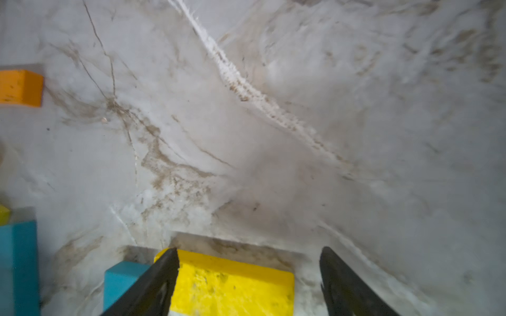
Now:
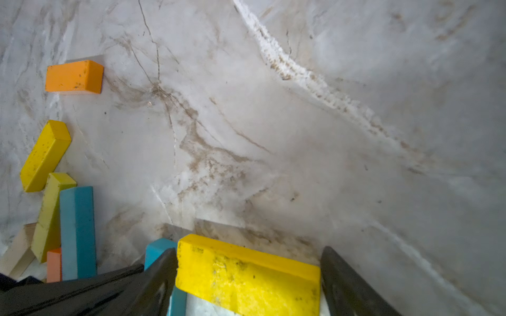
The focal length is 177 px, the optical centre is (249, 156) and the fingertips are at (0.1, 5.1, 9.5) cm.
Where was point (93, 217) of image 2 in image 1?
[37, 249]
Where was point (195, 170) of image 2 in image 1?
[159, 187]
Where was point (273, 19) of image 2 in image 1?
[230, 45]
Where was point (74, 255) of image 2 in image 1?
[10, 302]
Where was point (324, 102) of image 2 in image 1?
[277, 122]
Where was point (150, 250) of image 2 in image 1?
[109, 276]
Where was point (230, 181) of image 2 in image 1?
[196, 196]
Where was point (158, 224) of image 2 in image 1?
[120, 247]
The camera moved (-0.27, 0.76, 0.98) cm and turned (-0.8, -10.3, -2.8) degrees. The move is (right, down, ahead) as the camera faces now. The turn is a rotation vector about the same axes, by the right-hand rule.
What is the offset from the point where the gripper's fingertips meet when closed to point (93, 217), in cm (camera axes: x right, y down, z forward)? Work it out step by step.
In image 1: (37, 249)
Lens distortion: small
Corrected for the turn = (37, 249) rotated by (0.8, 10.3, 2.8) degrees = (99, 223)
Parallax in x = 99 - 93 = 6 px, too small to triangulate
Depth by eye ~ 18.3 cm
Right of the camera ~ -16.1 cm
Down from the camera ~ 5.8 cm
Offset = (right, down, depth) - fingertips = (-16.1, 5.8, 18.3) - (0.1, 5.1, 9.5) = (-16.2, 0.7, 8.8) cm
Is that point where the fingertips would close? no
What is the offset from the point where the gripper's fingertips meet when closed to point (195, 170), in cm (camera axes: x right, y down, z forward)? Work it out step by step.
In image 1: (159, 187)
Lens distortion: small, but non-square pixels can throw off triangulation
Depth by eye ~ 13.4 cm
Right of the camera = (x - centre x) * depth / focal length = (195 - 249) * 13.4 / 177 = -4.1 cm
Down from the camera = (y - centre y) * depth / focal length = (170 - 156) * 13.4 / 177 = 1.1 cm
Offset = (right, down, depth) - fingertips = (-4.1, 1.1, 13.4) - (0.1, 5.1, 9.5) = (-4.2, -4.0, 3.9) cm
Is that point where the fingertips would close? no
